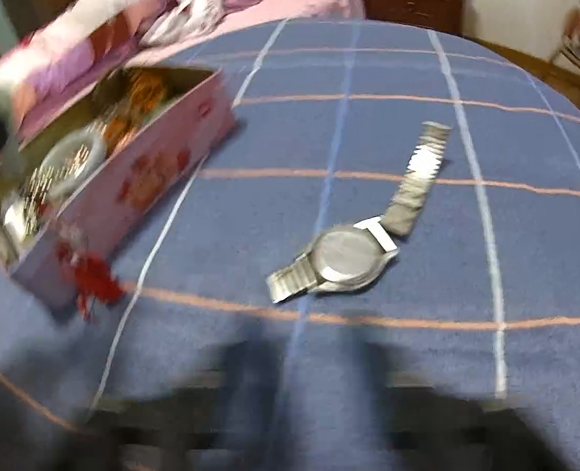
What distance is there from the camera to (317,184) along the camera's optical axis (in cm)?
18.6

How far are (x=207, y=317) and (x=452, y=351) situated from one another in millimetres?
114

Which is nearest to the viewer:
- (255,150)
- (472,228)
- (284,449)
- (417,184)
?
(284,449)

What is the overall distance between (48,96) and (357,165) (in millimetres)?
1007

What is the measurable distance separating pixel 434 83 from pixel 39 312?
1.140ft

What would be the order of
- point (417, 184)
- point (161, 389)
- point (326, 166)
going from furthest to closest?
point (326, 166), point (417, 184), point (161, 389)

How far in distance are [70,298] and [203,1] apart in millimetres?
1087

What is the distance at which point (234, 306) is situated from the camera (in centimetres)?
14.9

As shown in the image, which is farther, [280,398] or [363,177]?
[363,177]

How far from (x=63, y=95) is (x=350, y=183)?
1.008m

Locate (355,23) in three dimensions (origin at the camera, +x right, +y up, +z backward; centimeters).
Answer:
(7.8, 25.9, -32.3)

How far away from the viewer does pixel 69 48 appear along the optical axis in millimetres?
667

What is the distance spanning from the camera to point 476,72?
0.234 m

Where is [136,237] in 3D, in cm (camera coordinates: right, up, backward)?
(-9.7, -0.1, -18.5)

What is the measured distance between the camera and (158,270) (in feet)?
0.552

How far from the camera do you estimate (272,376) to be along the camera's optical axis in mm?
126

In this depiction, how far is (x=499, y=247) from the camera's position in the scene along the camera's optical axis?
14.0 cm

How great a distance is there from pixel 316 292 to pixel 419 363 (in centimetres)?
5.7

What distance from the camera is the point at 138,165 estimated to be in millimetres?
179

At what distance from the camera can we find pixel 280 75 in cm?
27.0

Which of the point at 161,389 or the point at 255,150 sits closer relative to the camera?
the point at 161,389

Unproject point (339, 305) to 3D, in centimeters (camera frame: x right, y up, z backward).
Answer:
(2.2, -3.1, -14.1)
